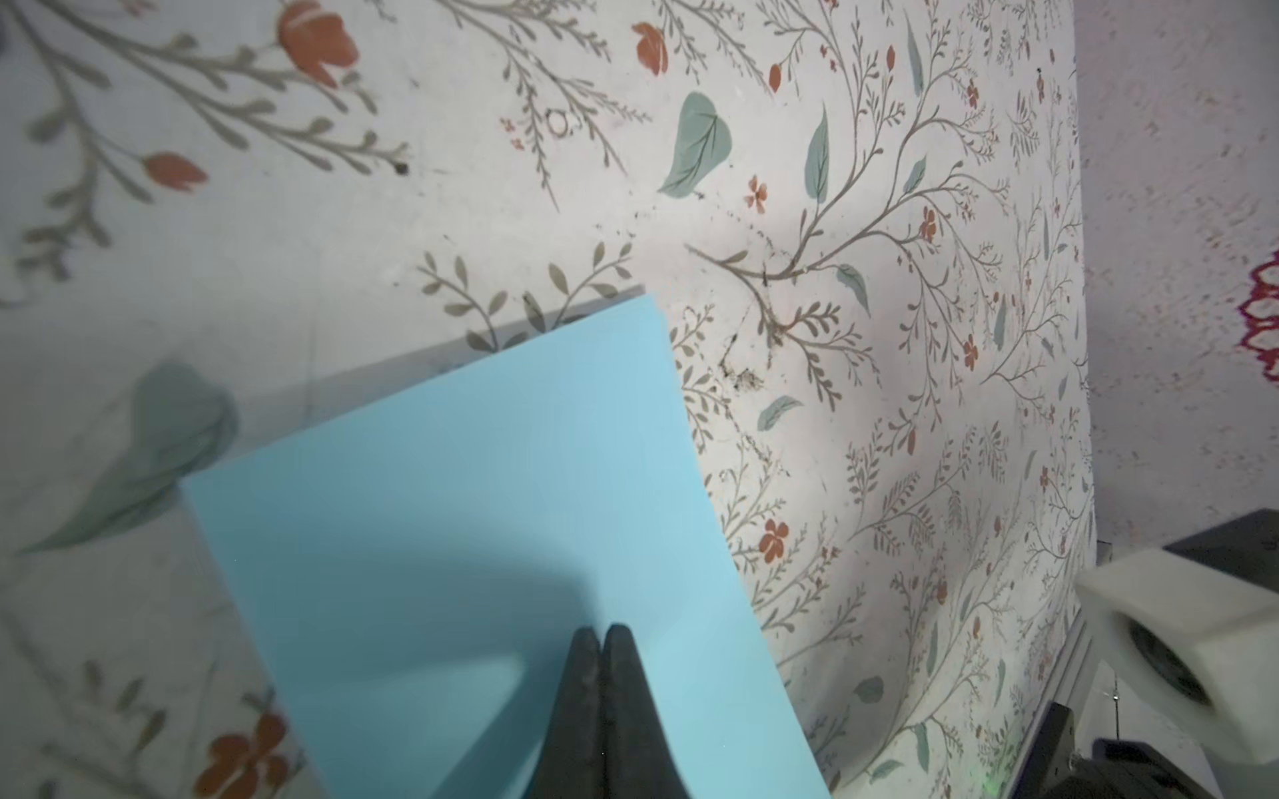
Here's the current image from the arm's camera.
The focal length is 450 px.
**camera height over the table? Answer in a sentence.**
The camera is at 9.0 centimetres.

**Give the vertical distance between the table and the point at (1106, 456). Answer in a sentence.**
Its height is 0.0 centimetres.

